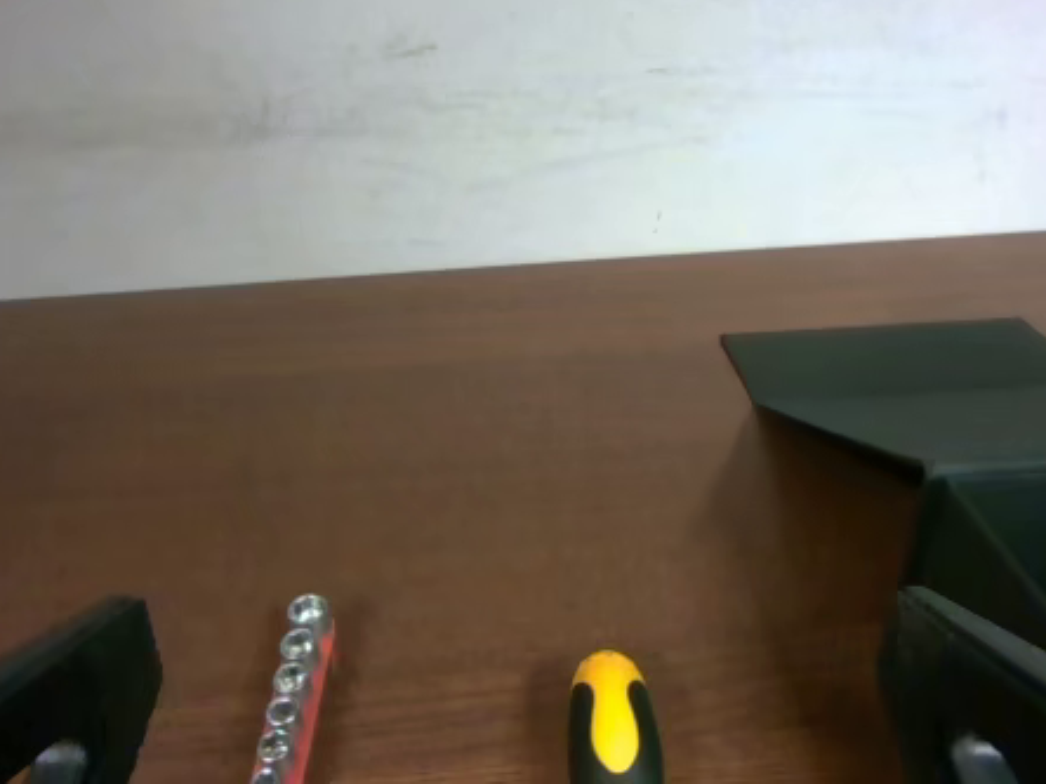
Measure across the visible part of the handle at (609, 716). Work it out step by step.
Actual size ≈ 2.6 cm
Opposite edges: (571, 716), (653, 716)
Size in the image = 653 − 571 = 82 px
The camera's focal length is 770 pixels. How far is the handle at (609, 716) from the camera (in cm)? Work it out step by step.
Distance from the camera = focal length × actual size / size in the image = 770 × 2.6 / 82 = 24.4 cm
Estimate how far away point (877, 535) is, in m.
0.34
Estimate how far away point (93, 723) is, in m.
0.08
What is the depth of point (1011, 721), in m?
0.07
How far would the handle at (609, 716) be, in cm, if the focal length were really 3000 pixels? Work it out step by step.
Distance from the camera = focal length × actual size / size in the image = 3000 × 2.6 / 82 = 95.1 cm
